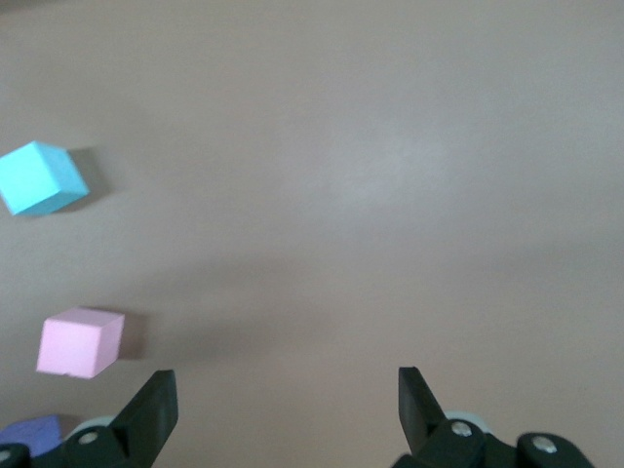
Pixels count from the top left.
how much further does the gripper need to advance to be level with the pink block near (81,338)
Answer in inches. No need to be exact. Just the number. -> 10
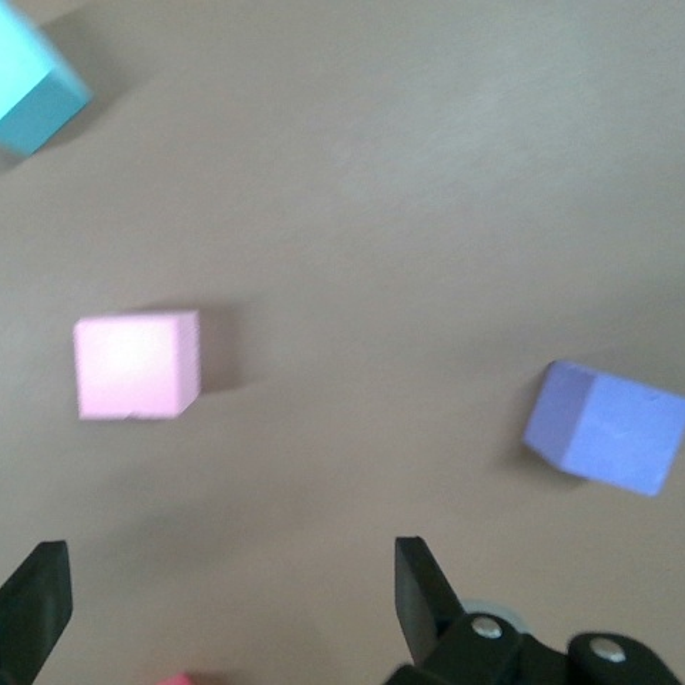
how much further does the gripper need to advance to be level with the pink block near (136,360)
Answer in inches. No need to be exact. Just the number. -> 7
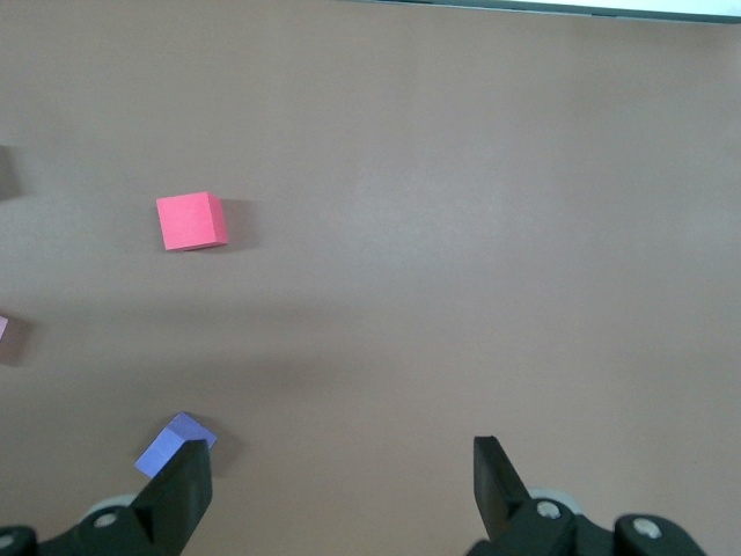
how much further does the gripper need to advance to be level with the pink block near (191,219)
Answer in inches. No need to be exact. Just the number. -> 14
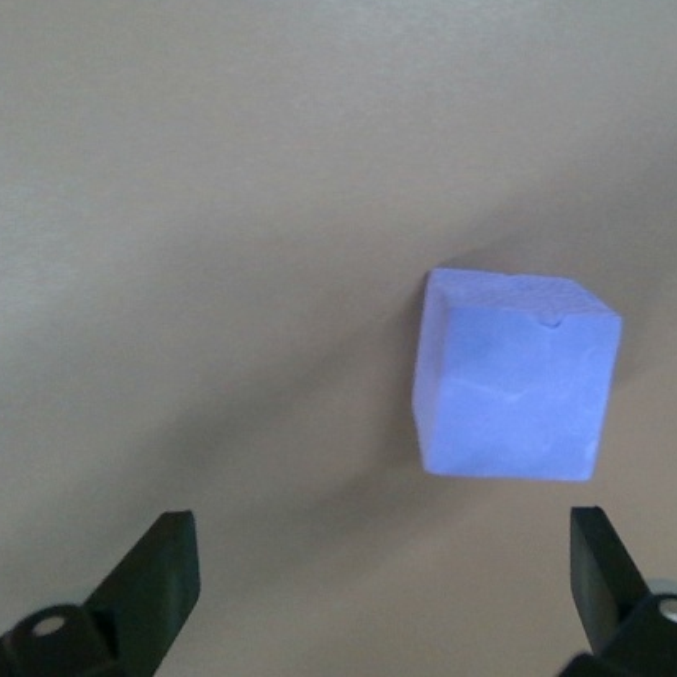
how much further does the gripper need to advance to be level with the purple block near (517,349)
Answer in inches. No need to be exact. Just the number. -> 2
